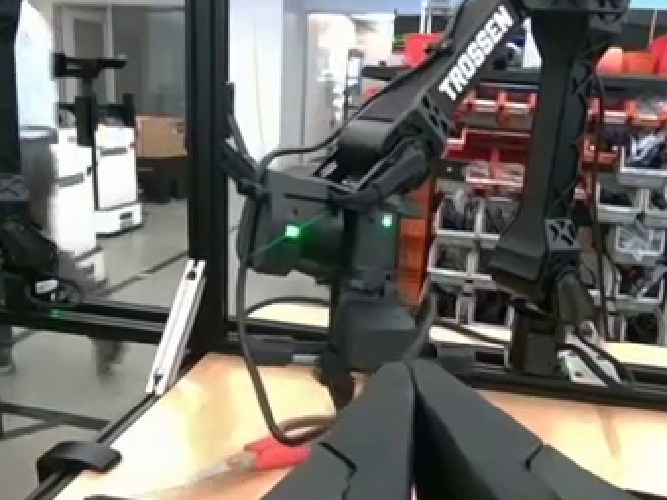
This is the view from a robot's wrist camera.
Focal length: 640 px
sensor-to-spot at 138,463 distance: 497 mm
sensor-to-spot at 504,130 distance: 2227 mm
sensor-to-spot at 158,14 distance: 4406 mm
